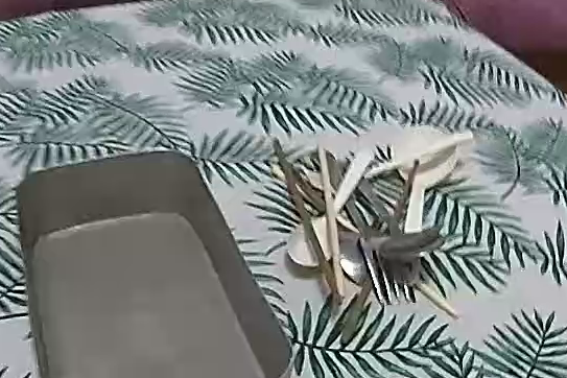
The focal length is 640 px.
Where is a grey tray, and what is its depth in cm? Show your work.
Position in the image: (160, 345)
Edge pixels: (33, 338), (256, 285)
Span in pixels = sqrt((256 - 33)**2 + (338 - 285)**2) = 229 px
Real span ~ 13.7 cm
Depth = focal length * real span / span in pixels = 640 * 13.7 / 229 = 38.3 cm
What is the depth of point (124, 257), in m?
0.433
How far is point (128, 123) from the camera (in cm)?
57.5
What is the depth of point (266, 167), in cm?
52.1
